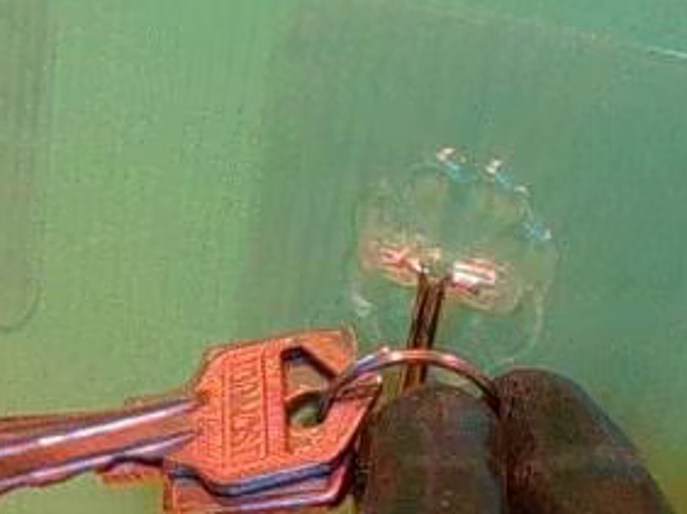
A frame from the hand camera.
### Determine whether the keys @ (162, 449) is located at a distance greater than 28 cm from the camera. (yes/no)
No

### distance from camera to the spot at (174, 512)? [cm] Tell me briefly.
About 11.4 cm.

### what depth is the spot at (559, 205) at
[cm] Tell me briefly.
Depth: 11.5 cm.

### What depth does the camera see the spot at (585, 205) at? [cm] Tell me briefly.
Maybe 11.3 cm.

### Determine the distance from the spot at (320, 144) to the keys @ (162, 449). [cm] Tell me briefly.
Roughly 4.3 cm in a straight line.

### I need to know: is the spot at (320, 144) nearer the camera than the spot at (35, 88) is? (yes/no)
Yes

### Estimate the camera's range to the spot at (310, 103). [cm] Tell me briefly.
Close to 13.0 cm.

